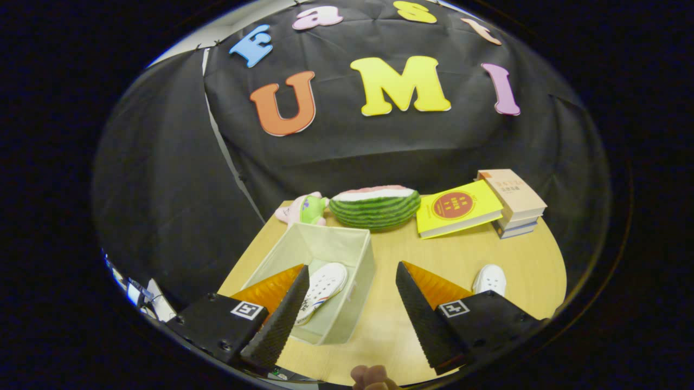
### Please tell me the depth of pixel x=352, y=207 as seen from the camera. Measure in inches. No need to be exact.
~20 in

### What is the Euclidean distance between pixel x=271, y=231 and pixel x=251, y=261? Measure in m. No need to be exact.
~0.20 m

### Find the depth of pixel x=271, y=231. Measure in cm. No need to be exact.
~67 cm

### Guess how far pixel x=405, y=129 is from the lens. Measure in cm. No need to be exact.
~59 cm

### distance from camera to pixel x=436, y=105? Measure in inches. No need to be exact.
~20 in

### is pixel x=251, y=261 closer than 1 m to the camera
Yep

